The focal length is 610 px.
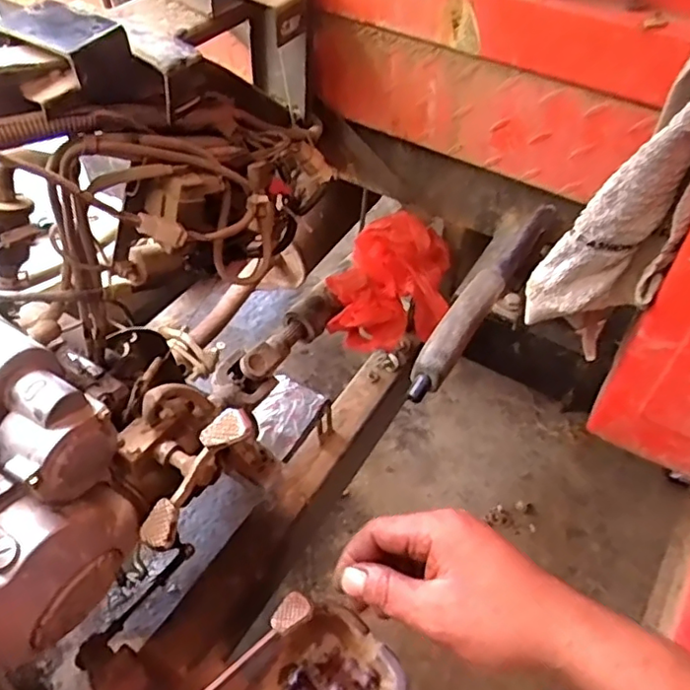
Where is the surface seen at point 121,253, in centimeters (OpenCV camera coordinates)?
(-18.8, -7.7, 51.0)

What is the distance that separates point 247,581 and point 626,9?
0.616m

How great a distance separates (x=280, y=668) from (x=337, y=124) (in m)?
0.579

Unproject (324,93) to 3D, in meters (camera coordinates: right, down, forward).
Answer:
(-0.023, -0.287, 0.691)

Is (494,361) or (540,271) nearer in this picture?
(540,271)

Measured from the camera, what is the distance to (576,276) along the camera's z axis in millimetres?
431

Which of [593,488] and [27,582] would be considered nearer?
[27,582]

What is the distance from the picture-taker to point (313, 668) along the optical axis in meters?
0.570

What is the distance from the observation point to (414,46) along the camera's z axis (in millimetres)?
588

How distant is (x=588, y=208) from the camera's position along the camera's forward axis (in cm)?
40.8

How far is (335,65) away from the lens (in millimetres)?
660

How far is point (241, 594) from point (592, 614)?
1.297ft

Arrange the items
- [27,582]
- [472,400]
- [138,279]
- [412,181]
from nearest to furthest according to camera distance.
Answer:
[27,582]
[138,279]
[412,181]
[472,400]

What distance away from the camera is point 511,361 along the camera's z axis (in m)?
0.865

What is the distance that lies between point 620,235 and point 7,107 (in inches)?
16.44

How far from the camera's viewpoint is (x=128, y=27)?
473 mm

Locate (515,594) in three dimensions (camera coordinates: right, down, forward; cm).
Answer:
(9.3, 13.7, 33.3)

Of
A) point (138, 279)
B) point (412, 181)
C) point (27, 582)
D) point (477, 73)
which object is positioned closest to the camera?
point (27, 582)

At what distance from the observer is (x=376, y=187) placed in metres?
0.753

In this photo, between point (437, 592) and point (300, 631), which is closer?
point (437, 592)

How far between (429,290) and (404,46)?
253 millimetres

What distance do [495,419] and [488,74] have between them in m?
0.726

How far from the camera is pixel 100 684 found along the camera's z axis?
51.8cm
